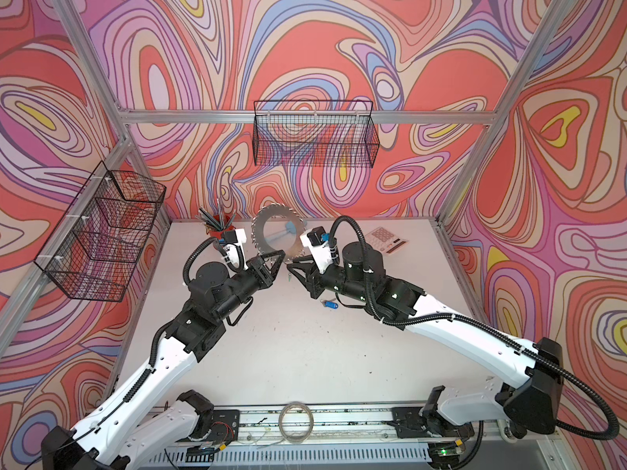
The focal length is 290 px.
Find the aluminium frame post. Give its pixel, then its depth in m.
(122, 117), 0.909 m
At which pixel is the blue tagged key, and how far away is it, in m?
(326, 303), 0.979 m
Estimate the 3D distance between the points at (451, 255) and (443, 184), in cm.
29.1
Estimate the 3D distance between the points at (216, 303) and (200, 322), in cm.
4.7
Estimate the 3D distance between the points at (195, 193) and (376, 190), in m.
0.745
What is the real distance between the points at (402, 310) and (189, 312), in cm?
39.1
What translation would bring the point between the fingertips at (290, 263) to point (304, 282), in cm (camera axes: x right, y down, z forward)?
3.1, 4.2, -3.8
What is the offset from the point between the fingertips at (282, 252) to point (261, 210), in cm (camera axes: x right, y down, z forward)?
-4.8, -9.8, -0.6
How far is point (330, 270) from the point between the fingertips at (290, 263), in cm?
11.8
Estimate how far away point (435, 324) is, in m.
0.479
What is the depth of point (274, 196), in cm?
119.5
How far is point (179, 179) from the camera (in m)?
1.126
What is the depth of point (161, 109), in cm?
92.4
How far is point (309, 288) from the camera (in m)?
0.629
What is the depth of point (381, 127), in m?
0.991
